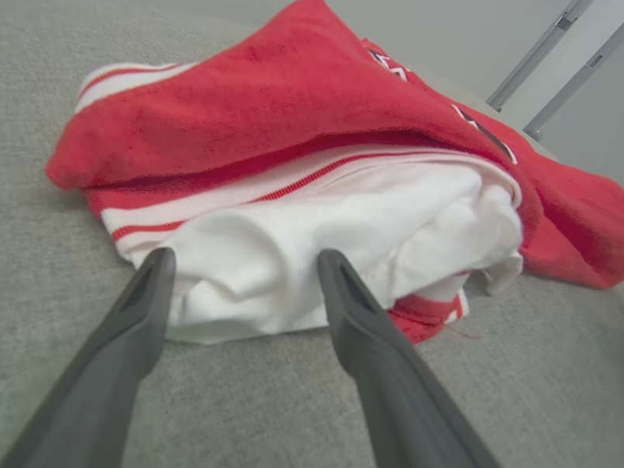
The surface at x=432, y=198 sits 5.2 inches from the camera.
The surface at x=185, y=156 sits 4.4 inches from the camera.
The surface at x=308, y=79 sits 4.8 inches from the camera.
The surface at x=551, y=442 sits 6.4 inches from the camera.
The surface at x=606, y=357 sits 8.9 inches from the camera.
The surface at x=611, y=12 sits 36.6 inches from the camera.
